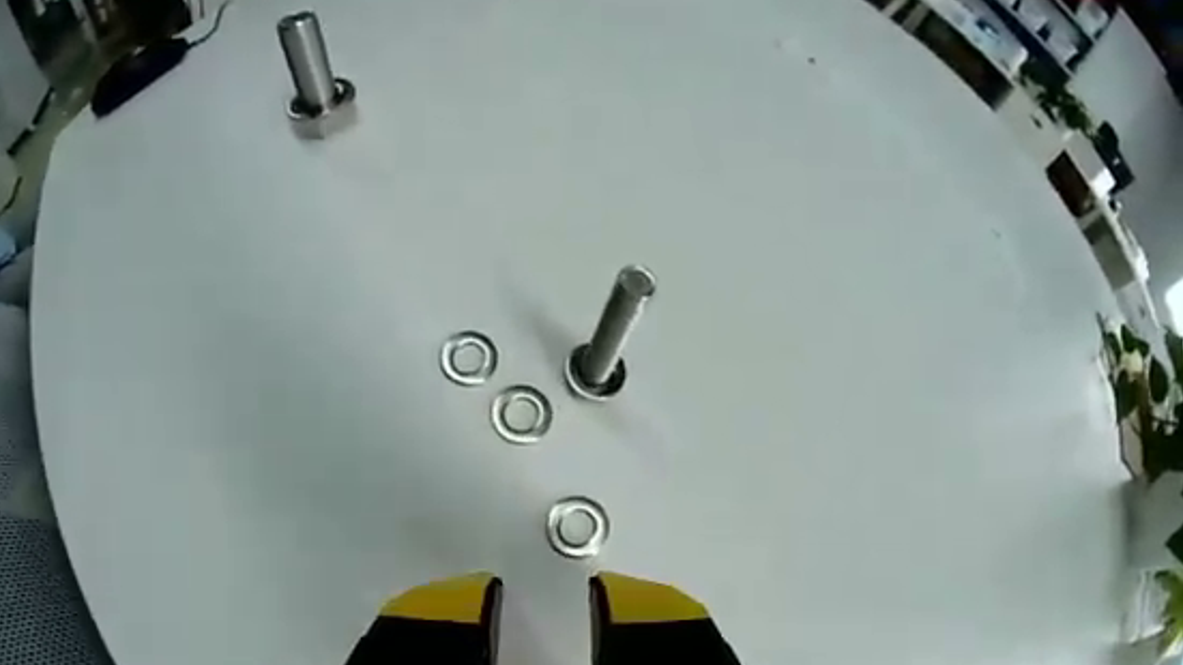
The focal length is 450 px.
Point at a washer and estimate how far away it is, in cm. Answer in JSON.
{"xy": [462, 342], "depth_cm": 15.3}
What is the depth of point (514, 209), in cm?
17.5
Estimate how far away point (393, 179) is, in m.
0.179
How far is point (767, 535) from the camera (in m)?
0.135
